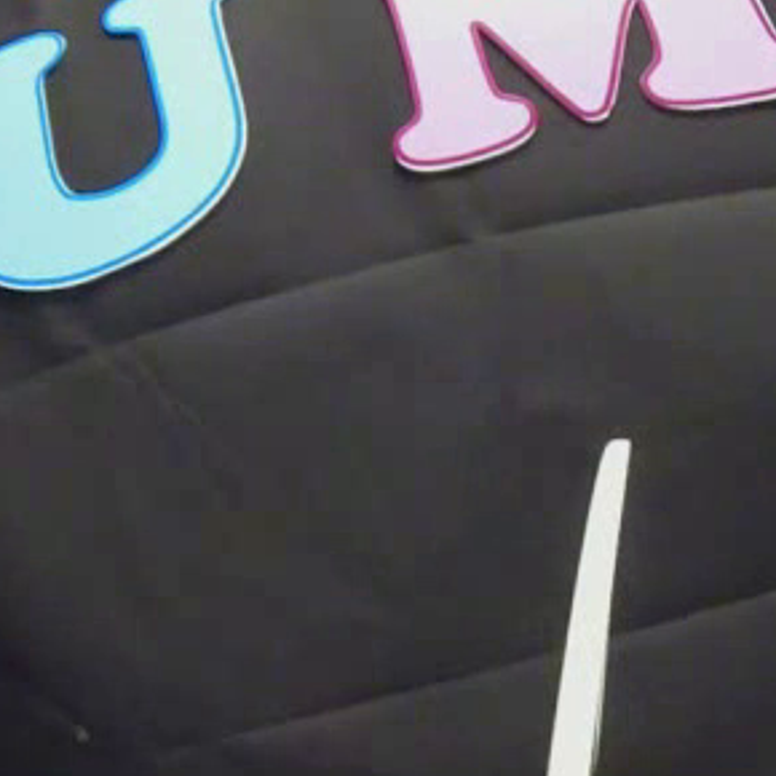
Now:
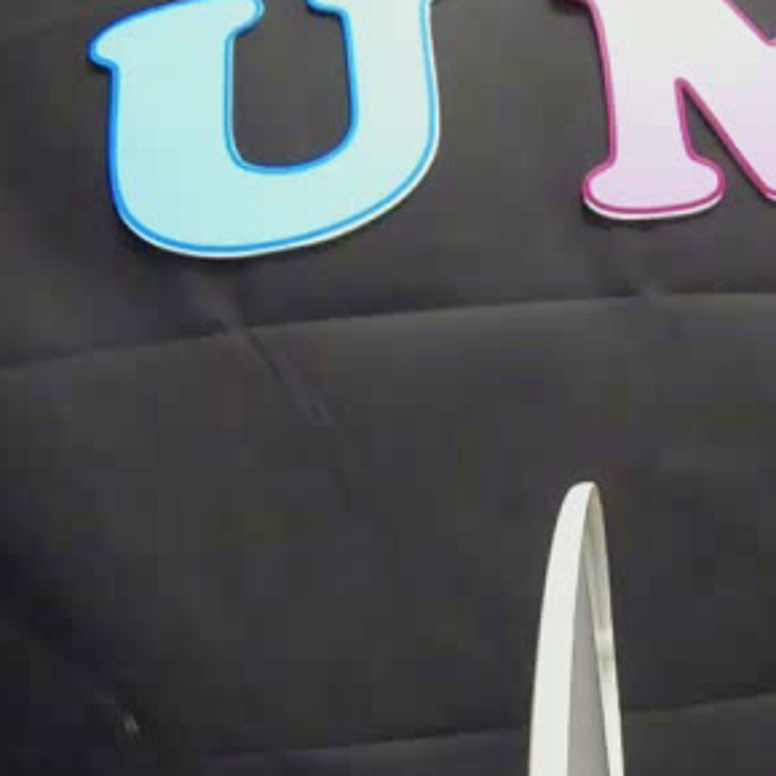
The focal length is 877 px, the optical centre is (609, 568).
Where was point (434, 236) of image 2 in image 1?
[261, 224]
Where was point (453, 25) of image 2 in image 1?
[245, 18]
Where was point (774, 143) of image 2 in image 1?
[583, 65]
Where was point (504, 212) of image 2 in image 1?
[323, 188]
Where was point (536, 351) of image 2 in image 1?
[378, 316]
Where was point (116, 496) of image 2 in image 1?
[26, 524]
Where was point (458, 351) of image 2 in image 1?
[303, 330]
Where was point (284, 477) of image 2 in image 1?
[169, 479]
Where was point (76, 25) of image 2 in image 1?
out of view
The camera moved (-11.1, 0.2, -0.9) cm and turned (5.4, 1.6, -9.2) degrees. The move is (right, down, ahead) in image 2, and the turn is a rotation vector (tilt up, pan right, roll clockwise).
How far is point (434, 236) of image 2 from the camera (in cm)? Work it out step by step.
Same point in image 1: (261, 224)
Lens distortion: too large to triangulate
Depth ≈ 65.3 cm
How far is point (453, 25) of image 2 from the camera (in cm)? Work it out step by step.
Same point in image 1: (245, 18)
Lens distortion: too large to triangulate
Depth ≈ 61.2 cm
